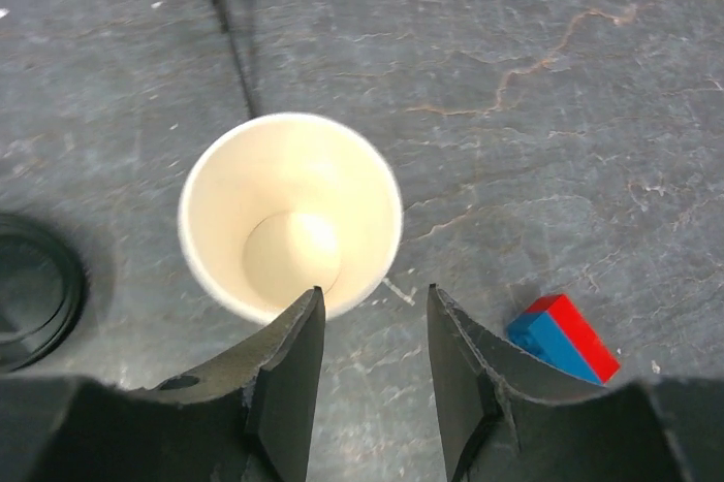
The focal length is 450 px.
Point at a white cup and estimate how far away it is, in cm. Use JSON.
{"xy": [292, 210], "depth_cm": 28.6}
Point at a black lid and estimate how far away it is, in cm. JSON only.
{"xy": [16, 282], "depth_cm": 25.5}
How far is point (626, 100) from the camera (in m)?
0.396
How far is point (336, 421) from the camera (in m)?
0.291
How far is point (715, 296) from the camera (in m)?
0.372
